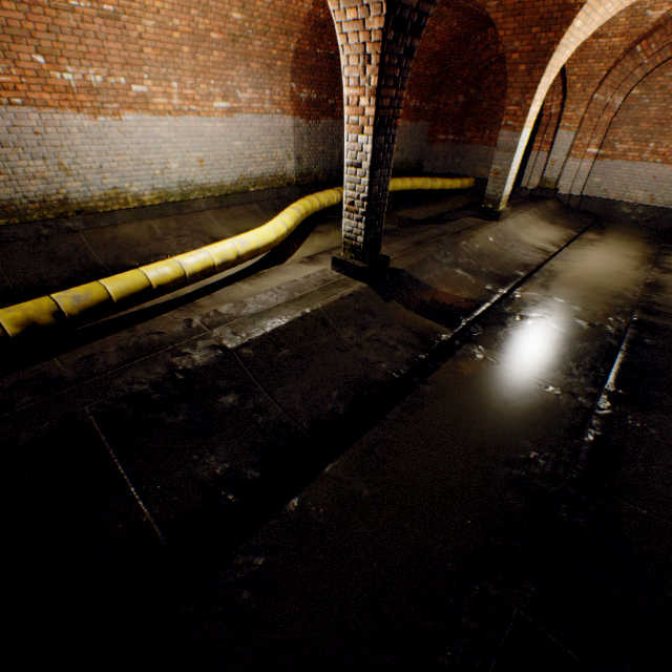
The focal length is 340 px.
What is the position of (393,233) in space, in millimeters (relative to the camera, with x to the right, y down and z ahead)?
(1359, -2432, 7980)

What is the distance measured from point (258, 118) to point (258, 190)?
5.19 ft

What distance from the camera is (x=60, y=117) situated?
18.1 feet

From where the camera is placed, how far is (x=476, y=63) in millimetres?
11109

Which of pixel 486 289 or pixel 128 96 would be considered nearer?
pixel 486 289

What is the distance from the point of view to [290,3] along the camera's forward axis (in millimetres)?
6727

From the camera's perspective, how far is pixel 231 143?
7699 mm

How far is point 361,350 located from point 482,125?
1238 cm

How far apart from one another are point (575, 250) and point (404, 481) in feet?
26.0

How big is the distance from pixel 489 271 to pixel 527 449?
3.97 meters

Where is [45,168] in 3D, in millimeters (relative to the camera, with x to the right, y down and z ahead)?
(-4870, -2810, 5637)

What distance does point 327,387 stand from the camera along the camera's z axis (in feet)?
11.3

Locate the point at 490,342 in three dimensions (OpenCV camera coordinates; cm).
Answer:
(209, 9, 452)

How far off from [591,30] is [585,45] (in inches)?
127

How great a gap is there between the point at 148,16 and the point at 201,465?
23.9 feet

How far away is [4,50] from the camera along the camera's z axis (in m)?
4.78

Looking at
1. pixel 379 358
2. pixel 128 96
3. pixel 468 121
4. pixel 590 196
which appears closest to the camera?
pixel 379 358

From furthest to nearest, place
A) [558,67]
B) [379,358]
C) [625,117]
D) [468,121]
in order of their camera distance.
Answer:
[468,121]
[625,117]
[558,67]
[379,358]

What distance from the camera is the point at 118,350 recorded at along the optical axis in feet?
10.8

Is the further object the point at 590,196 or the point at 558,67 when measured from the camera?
the point at 590,196

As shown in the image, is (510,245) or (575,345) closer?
(575,345)

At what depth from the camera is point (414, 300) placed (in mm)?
4953

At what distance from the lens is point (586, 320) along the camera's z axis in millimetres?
5133
